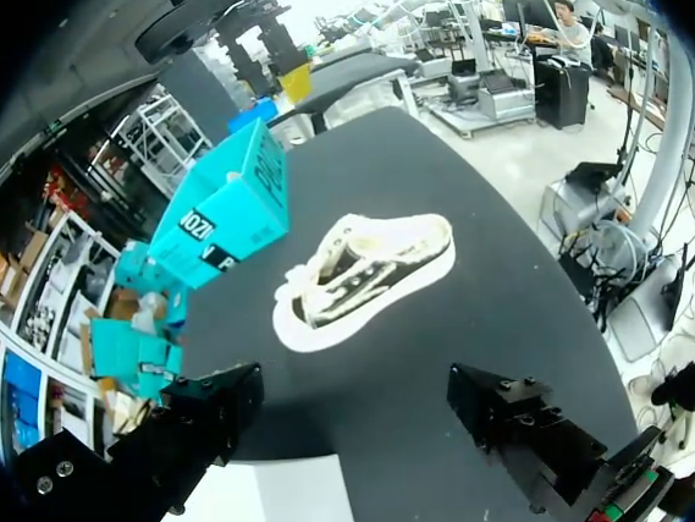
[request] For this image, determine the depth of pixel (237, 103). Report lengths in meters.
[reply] 1.441 meters
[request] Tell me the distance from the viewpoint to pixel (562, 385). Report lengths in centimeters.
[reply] 18.0 centimeters
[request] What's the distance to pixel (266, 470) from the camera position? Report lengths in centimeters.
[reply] 24.9 centimeters
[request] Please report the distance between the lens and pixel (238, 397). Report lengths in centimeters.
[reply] 7.7 centimeters
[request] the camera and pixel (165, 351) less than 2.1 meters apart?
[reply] yes
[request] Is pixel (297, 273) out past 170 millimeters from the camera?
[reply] yes
